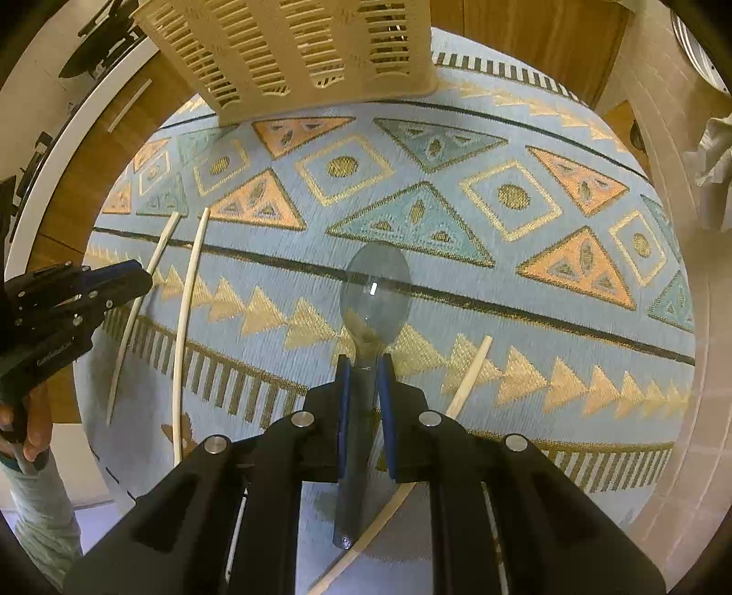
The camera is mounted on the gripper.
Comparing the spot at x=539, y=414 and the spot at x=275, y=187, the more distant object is the spot at x=275, y=187.
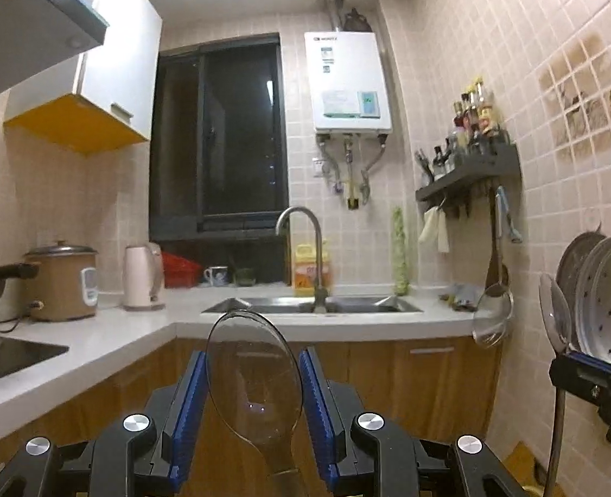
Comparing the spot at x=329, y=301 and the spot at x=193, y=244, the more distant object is the spot at x=193, y=244.
